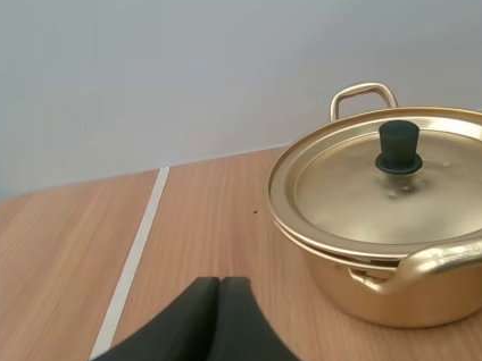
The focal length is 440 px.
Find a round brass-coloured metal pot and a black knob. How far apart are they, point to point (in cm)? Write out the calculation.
Round brass-coloured metal pot: at (412, 234), depth ≈ 22.4 cm
Black knob: at (399, 158), depth ≈ 26.1 cm
Gap across the image ≈ 4.1 cm
Depth gap = 26.1 - 22.4 = 3.7 cm
Straight-line distance = sqrt(gap across the image^2 + depth gap^2) = sqrt(4.1^2 + 3.7^2) = 5.5 cm
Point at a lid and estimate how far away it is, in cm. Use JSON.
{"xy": [381, 185], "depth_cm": 25.8}
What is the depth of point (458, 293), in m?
0.228
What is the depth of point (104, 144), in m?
0.488
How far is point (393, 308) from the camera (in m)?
0.240
